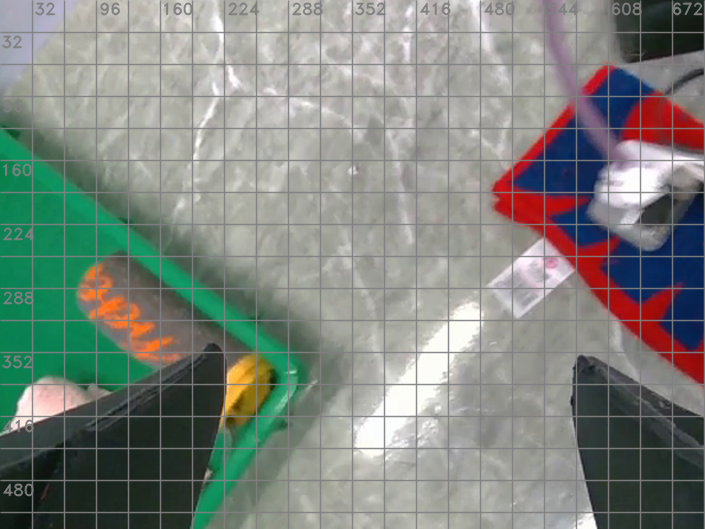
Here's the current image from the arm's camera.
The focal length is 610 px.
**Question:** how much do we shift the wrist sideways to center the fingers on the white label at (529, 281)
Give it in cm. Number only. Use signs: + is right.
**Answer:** 7.5

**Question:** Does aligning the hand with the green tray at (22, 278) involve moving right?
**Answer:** No.

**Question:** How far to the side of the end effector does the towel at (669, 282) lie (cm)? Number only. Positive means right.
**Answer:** 16.0

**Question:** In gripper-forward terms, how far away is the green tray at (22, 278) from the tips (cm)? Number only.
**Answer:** 21.3

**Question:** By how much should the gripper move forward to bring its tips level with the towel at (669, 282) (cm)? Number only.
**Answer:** 16.6

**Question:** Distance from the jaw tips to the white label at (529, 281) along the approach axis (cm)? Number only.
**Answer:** 17.8

